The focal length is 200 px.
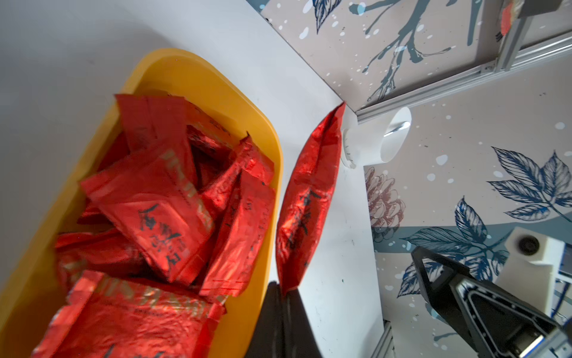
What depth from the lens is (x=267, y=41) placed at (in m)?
0.39

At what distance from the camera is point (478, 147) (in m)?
0.61

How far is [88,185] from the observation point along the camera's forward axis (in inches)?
4.22

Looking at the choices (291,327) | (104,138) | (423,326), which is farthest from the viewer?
(423,326)

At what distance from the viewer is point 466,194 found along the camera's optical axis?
620mm

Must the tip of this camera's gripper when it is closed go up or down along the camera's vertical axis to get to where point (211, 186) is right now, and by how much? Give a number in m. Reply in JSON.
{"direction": "up", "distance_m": 0.041}

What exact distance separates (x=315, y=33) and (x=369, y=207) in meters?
0.60

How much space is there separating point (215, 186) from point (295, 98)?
31.9 centimetres

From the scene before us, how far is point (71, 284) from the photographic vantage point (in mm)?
122

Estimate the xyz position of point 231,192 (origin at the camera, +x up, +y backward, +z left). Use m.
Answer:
(-0.015, -0.190, 0.049)

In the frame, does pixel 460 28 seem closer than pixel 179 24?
No

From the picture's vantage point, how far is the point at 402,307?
69.5 cm

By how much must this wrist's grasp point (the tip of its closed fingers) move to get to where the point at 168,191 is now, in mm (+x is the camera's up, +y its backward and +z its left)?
(39, -48, 82)

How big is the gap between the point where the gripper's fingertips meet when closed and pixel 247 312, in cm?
12.7

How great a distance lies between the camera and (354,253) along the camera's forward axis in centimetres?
55.8

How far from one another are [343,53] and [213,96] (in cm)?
49.1

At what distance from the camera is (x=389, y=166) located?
2.519ft

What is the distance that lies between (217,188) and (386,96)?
0.83 m

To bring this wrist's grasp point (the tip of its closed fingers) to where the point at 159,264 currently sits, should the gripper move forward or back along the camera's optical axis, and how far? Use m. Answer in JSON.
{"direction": "forward", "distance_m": 0.045}

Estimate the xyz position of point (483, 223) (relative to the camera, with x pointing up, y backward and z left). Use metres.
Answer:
(-0.135, -0.590, -0.590)

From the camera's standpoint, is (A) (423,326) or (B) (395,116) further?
(A) (423,326)

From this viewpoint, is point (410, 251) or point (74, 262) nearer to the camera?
point (74, 262)

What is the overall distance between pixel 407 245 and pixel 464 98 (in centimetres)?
48.8

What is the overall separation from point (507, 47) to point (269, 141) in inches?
27.02

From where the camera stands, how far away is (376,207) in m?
0.78

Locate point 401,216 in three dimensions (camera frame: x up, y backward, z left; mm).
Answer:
(-140, -726, -428)

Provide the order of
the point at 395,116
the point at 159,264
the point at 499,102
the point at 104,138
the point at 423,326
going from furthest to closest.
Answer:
1. the point at 423,326
2. the point at 499,102
3. the point at 395,116
4. the point at 159,264
5. the point at 104,138
